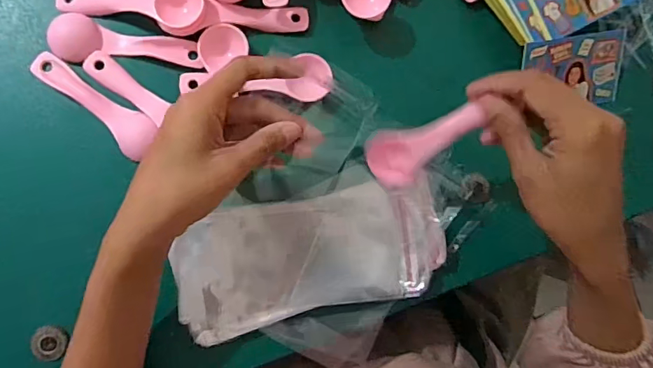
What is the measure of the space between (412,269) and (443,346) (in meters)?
0.14

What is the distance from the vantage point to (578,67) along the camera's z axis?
385mm

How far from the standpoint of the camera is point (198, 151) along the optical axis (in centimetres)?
26.1

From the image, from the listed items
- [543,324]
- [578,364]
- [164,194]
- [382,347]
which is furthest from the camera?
[382,347]

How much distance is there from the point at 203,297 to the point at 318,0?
0.25m

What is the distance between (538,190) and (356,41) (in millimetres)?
193

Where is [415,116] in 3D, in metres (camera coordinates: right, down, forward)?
(0.075, -0.057, 0.399)

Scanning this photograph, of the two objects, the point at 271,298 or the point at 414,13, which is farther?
the point at 414,13

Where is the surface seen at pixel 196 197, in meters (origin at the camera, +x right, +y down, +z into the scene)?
(-0.072, 0.008, 0.262)

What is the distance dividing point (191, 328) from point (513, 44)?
1.118 ft

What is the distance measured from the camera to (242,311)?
1.145ft

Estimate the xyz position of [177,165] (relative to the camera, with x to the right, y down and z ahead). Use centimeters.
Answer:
(-8.1, -1.0, 25.8)

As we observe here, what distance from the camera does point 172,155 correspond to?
0.26m

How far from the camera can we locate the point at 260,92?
0.36 m

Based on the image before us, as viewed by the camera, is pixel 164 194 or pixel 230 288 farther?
pixel 230 288

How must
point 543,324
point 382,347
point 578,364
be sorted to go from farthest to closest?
1. point 382,347
2. point 543,324
3. point 578,364

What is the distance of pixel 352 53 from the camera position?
38.8cm

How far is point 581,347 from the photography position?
326 mm

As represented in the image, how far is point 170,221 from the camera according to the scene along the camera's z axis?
10.16 inches

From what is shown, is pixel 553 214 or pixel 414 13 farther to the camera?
pixel 414 13

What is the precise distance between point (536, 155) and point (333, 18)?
19.9 cm

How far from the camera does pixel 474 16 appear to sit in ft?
1.30
